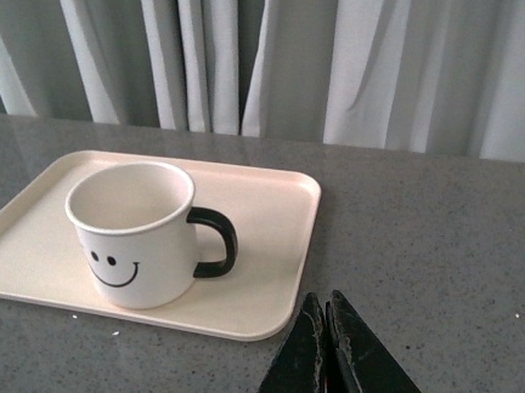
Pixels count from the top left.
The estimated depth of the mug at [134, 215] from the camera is 42.0 cm.
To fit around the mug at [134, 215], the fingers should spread 9.3 cm.
